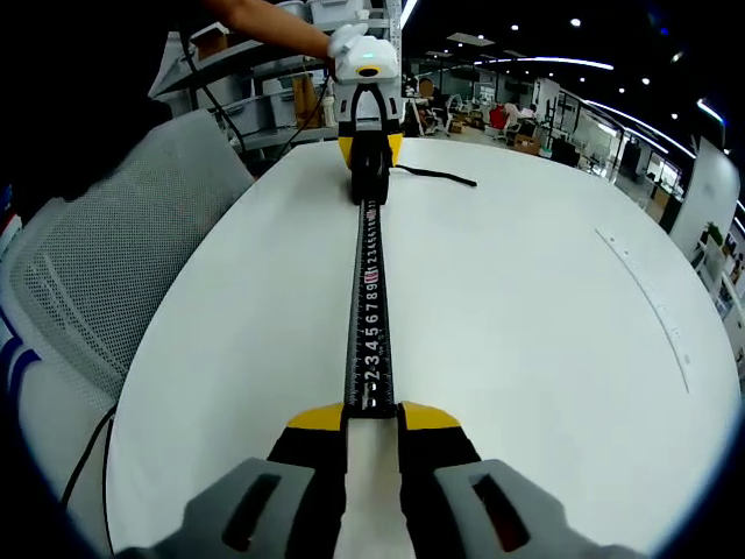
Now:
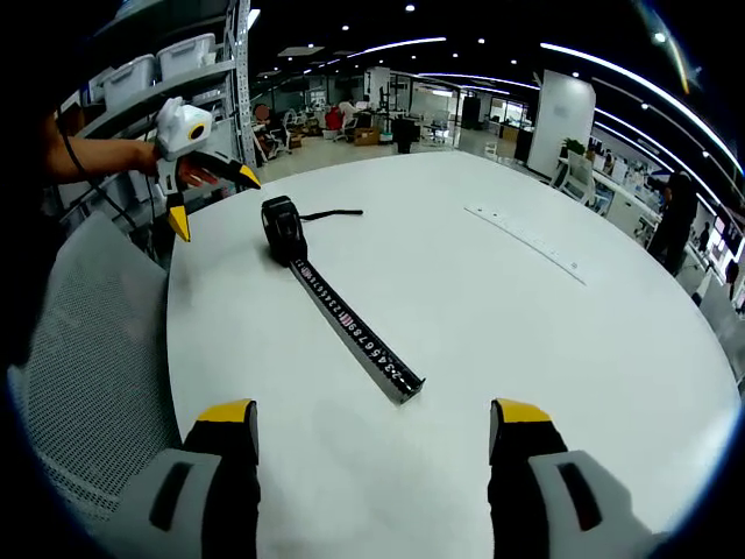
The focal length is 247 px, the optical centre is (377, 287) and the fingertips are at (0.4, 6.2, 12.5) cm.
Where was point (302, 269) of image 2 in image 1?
[369, 210]
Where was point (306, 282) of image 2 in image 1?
[364, 224]
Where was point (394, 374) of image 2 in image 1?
[369, 372]
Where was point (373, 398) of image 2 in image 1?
[332, 386]
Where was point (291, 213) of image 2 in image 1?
[379, 142]
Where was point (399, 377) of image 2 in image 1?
[373, 380]
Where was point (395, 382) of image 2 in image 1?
[359, 383]
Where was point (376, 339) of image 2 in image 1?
[384, 315]
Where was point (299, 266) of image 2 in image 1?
[369, 206]
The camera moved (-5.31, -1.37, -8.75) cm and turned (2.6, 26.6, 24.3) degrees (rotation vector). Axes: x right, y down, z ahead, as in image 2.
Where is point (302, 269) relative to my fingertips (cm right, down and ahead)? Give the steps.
Same point in image 1: (369, 210)
Lens distortion: small
Corrected for the turn = (369, 210) rotated by (-2.6, -26.6, -24.3) degrees = (212, 249)
Disparity in x = 212 - 302 = -90 px
Pixels from centre = 212 - 377 = -165 px
Depth = (focal length * move right - pixels from centre * move ahead) / disparity = (247 * (-5.31) - (-165) * (-8.75)) / (-90) = (-1311.57 - 1443.75) / (-90) = -2755.32 / (-90) = 30.6 cm
Right of the camera: about -9.6 cm
Down from the camera: about -2.4 cm
Offset = (right, down, depth) - fingertips = (-9.6, -2.4, 30.6) - (0.4, 6.2, 12.5) = (-10.0, -8.6, 18.1) cm
If I closed now, would that point be between the fingertips? no
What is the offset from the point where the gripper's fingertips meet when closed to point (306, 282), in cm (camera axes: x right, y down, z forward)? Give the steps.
Same point in image 1: (364, 224)
Lens distortion: small
Corrected for the turn = (364, 224) rotated by (-2.6, -26.6, -24.3) degrees = (213, 266)
Disparity in x = 213 - 306 = -93 px
Pixels from centre = 213 - 377 = -164 px
Depth = (focal length * move right - pixels from centre * move ahead) / disparity = (247 * (-5.31) - (-164) * (-8.75)) / (-93) = (-1311.57 - 1435) / (-93) = -2746.57 / (-93) = 29.5 cm
Right of the camera: about -8.7 cm
Down from the camera: about -0.7 cm
Offset = (right, down, depth) - fingertips = (-8.7, -0.7, 29.5) - (0.4, 6.2, 12.5) = (-9.1, -6.9, 17.0) cm
If I closed now, would that point be between the fingertips? no
